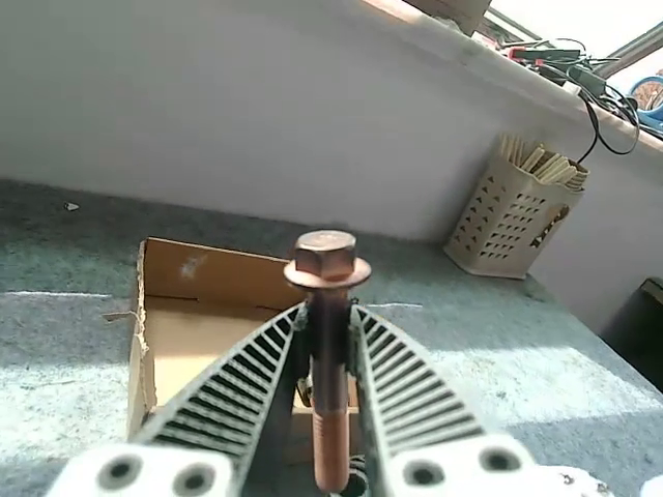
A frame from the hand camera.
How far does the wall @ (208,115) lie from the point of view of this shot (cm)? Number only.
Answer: 46.0
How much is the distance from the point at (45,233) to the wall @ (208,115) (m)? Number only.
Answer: 0.182
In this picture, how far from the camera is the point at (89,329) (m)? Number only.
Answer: 0.314
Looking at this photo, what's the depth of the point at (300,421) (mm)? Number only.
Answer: 261
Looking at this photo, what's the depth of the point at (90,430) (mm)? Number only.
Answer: 256
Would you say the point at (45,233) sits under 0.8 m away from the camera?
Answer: Yes.
